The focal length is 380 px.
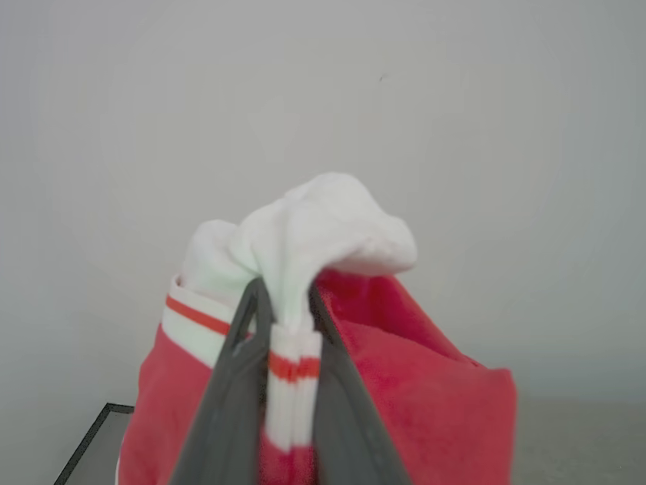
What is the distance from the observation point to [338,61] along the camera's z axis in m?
0.401

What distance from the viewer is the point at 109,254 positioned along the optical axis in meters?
0.580

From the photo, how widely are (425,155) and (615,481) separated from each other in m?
0.367

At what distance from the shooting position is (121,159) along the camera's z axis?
0.481m

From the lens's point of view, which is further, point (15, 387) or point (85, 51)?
point (15, 387)

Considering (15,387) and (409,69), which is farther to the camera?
(15,387)

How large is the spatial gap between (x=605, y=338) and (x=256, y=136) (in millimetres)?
525

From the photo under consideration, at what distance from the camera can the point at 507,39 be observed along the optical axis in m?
0.378

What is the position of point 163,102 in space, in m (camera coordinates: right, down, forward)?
(-0.194, -0.170, 0.438)

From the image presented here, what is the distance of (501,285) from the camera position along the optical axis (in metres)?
0.513

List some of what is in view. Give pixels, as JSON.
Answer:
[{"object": "garment", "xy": [407, 396]}]

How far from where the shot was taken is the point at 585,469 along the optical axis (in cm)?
38.7

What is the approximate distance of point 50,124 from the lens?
0.462 metres

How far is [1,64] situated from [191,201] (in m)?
0.299

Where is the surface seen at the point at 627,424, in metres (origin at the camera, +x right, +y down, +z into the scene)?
(0.326, 0.195, 0.430)

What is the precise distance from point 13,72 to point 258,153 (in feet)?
1.102

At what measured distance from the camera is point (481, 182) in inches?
17.73
